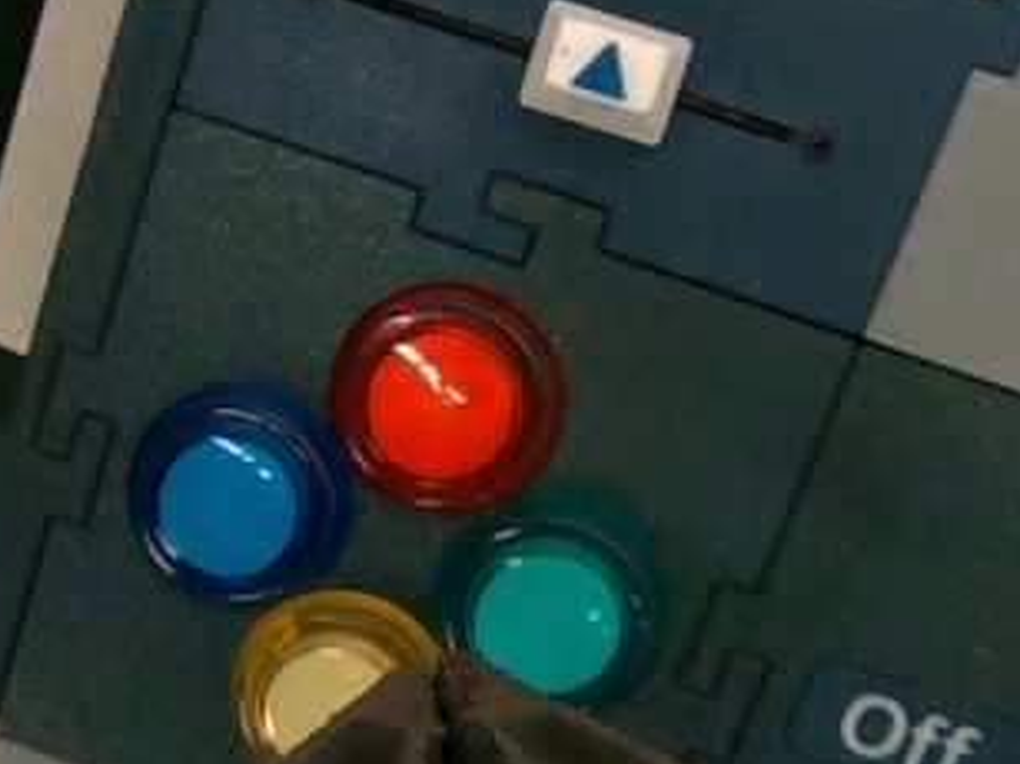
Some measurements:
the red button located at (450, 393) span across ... 3 centimeters
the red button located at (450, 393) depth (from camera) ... 19 centimeters
